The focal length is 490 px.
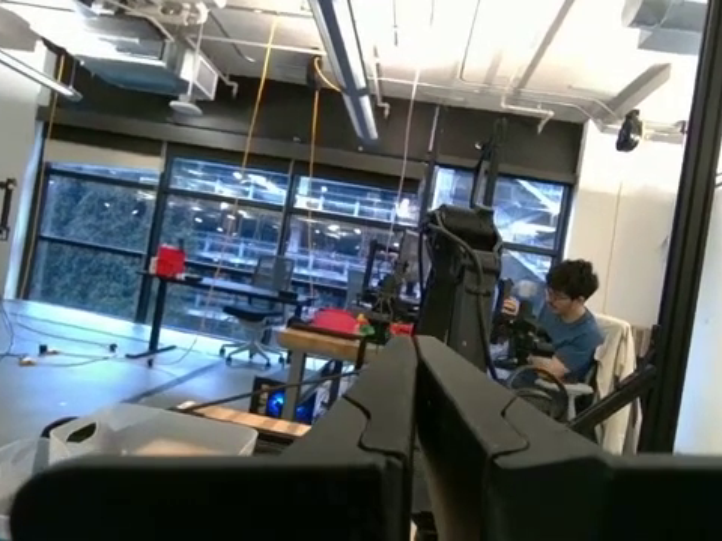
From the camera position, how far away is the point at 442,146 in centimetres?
480.2

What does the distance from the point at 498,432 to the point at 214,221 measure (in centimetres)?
520.4

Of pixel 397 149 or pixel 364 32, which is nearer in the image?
pixel 364 32

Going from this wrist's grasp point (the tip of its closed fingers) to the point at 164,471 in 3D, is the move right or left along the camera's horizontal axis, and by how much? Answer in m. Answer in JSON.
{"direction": "left", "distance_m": 0.027}

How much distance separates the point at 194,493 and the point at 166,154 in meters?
5.573

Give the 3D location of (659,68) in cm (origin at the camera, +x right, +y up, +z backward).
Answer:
(220.4, 149.3, -351.4)

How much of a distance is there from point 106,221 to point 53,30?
178.2 centimetres

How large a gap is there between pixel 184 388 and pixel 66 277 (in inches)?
100.34

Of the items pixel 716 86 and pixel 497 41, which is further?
pixel 497 41

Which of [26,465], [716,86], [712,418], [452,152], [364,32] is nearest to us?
[26,465]

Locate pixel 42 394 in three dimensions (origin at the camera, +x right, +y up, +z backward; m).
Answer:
(-1.971, -0.770, -3.046)

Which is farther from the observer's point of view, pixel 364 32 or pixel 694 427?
pixel 364 32

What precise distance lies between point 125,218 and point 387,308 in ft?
12.615

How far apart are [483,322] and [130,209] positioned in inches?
206.88

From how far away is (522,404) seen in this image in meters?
0.071

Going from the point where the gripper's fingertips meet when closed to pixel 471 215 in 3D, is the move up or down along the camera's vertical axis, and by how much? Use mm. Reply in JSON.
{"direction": "up", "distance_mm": 90}

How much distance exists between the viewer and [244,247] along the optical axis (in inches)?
195.84

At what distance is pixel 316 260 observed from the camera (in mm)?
4898

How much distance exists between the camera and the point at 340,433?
0.063 meters

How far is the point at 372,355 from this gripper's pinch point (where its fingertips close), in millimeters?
1882

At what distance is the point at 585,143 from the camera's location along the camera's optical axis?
14.602 ft

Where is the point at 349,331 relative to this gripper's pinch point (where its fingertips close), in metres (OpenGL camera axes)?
(-0.062, -0.255, -2.094)

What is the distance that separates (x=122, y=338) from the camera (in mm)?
4573

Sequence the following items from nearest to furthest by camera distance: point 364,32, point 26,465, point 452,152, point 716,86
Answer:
point 26,465
point 716,86
point 364,32
point 452,152

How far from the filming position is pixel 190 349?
463.4cm

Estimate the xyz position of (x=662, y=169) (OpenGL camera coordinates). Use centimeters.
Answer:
(270.4, 91.0, -426.7)

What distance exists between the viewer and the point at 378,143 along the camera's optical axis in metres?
4.870
